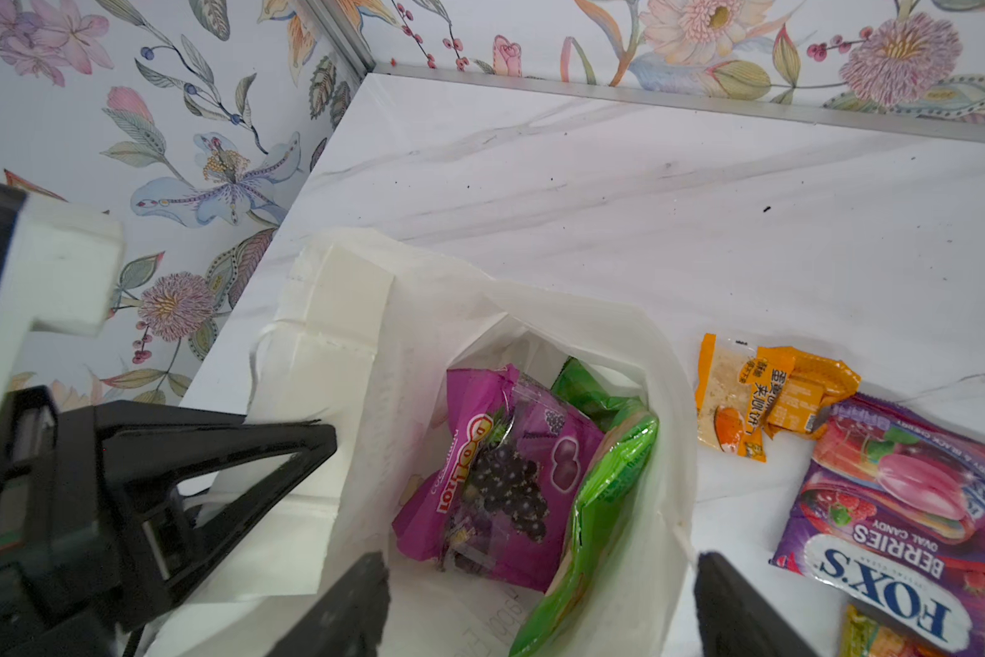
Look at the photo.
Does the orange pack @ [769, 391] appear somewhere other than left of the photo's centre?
yes

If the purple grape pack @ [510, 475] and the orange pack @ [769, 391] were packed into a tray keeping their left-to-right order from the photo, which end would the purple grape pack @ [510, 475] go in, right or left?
left

